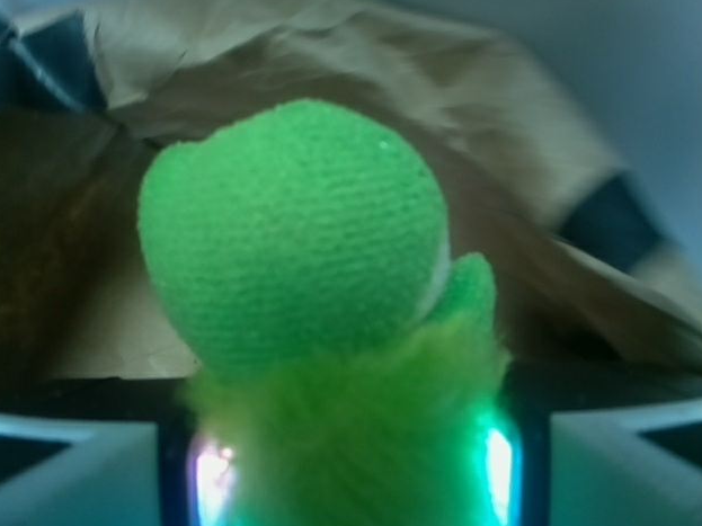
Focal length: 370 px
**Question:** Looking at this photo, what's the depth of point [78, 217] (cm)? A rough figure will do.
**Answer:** Approx. 17cm

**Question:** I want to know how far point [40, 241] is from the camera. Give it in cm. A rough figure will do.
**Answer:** Approx. 16cm

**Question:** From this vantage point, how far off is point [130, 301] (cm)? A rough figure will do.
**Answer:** Approx. 17cm

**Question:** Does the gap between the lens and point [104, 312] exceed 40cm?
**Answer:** No

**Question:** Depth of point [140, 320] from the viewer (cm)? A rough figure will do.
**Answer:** Approx. 17cm

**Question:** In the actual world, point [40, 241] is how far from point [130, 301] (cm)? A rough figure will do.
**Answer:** Approx. 5cm

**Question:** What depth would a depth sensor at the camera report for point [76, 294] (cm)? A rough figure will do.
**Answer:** Approx. 17cm

